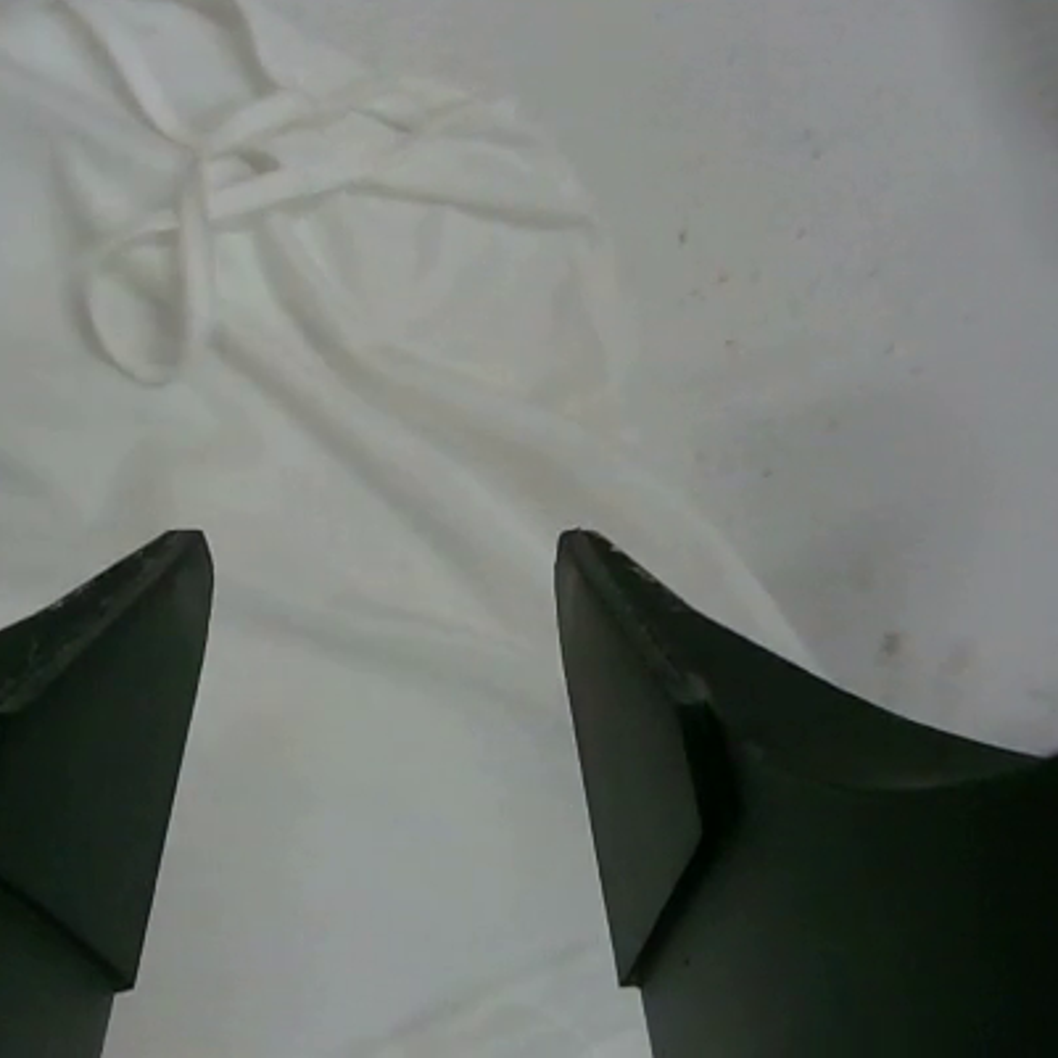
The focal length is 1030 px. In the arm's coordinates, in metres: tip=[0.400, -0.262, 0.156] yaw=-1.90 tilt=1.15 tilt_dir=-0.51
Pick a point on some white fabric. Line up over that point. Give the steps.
White fabric: at (104, 273)
Where the gripper would land: (203, 616)
Gap right in the image ≈ -0.033 m
Gap up in the image ≈ 0.096 m
Image right, in the arm's axes = (cos(yaw), sin(yaw)) = (cos(-1.90), sin(-1.90)) = (-0.323, -0.946)
Image up, in the arm's axes = (-sin(yaw), cos(yaw)) = (0.946, -0.323)
Move = gap right × image right + gap up × image up = -0.033 × (-0.323, -0.946) + 0.096 × (0.946, -0.323) = (0.101, 0.000) m
New position = tip + move = (0.400, -0.262) + (0.101, 0.000) = (0.501, -0.262) m
Length of the move = √(0.101² + 0.000²) = 0.101 m
Lined up before moving (within 0.02 m)? 0.101 ≥ 0.02, so no
